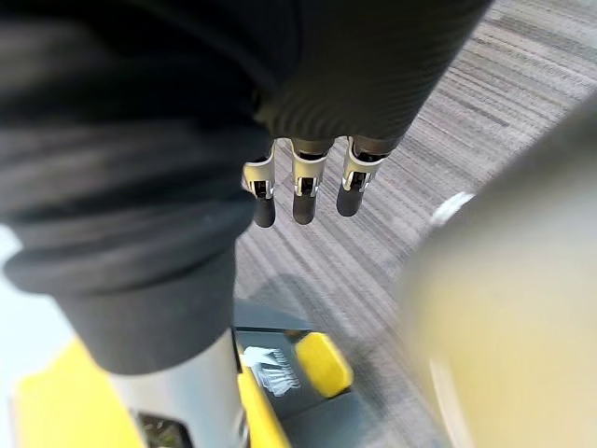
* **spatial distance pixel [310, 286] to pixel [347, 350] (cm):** 16
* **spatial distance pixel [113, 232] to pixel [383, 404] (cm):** 62
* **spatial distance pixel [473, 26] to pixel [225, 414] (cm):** 10
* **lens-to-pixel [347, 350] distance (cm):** 59
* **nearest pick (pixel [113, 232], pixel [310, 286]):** pixel [113, 232]
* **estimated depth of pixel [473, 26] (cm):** 6
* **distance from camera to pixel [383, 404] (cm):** 54
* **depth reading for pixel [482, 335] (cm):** 16
